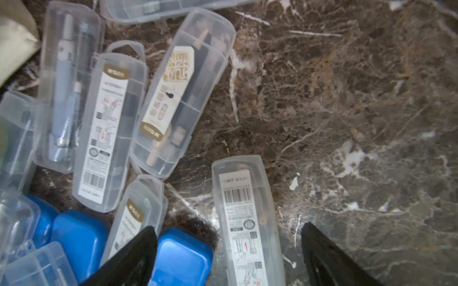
In the left-right direction, how far is the white barcode label at pixel (247, 252) from the fingers, in cm?
Right 1.4 cm.

How much further along its pointing direction must the tool tip go to reach the level of the white barcode label at pixel (247, 252), in cm?
1.5 cm.

